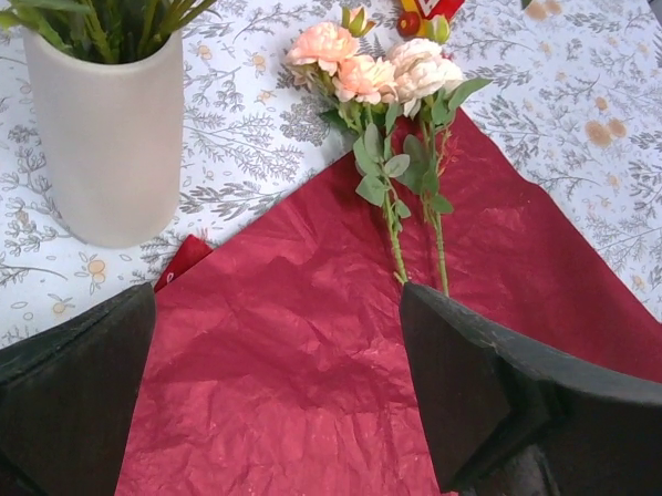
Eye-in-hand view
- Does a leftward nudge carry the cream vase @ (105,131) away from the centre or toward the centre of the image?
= away from the centre
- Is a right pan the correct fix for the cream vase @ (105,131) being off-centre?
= no
